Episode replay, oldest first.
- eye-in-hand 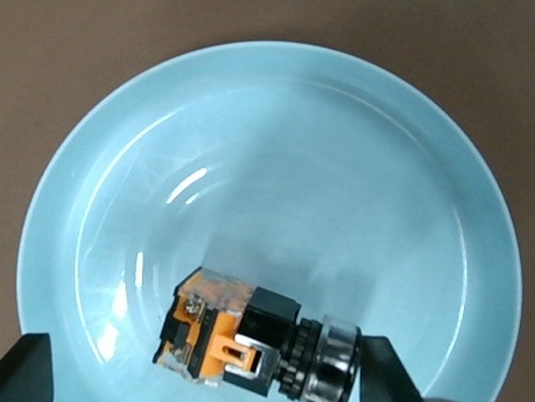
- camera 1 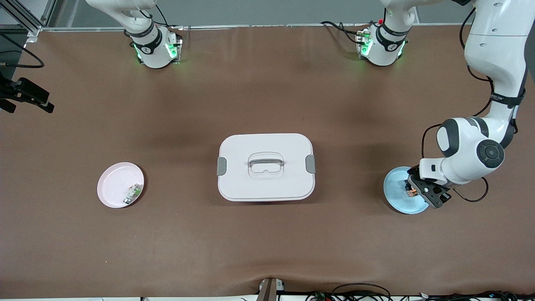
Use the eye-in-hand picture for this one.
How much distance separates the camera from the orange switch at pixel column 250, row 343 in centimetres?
18.2

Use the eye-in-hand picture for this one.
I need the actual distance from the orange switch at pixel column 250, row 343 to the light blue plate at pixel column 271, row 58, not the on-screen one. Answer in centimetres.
10.0

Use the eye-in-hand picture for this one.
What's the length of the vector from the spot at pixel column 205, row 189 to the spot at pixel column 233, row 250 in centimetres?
2.7

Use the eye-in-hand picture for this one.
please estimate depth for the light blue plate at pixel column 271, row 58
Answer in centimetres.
18.7

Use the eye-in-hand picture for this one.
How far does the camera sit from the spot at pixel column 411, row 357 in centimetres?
21.8

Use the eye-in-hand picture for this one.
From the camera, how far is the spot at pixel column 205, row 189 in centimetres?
20.9

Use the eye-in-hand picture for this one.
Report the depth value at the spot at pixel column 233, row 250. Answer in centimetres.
21.4

